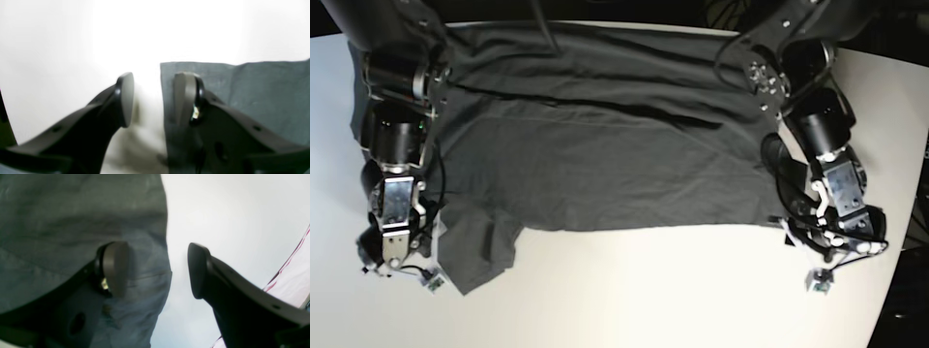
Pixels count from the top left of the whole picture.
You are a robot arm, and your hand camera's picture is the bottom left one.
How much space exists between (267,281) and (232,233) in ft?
0.790

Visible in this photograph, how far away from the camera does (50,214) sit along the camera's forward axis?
0.311ft

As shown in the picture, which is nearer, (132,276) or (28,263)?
(28,263)

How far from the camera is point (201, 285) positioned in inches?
3.32

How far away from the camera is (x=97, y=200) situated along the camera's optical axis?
10.2 centimetres

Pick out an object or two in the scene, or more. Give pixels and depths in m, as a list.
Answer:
- T-shirt (60, 210): 0.096 m

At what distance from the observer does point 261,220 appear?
7.88 inches

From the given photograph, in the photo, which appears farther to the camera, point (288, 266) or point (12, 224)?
point (288, 266)

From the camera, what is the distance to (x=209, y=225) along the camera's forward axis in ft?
0.523

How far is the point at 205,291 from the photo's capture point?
0.084m

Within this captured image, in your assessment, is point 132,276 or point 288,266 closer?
point 132,276

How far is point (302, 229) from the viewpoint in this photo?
0.911 feet

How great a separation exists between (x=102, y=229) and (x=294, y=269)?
52.0 cm

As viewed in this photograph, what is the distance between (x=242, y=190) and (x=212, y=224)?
5.2 cm

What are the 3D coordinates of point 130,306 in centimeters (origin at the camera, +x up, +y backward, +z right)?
(-5.6, -16.5, -3.1)

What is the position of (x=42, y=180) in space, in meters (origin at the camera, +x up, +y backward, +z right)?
(0.053, -0.086, -0.074)

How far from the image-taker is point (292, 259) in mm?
332

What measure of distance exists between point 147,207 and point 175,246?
0.056 meters
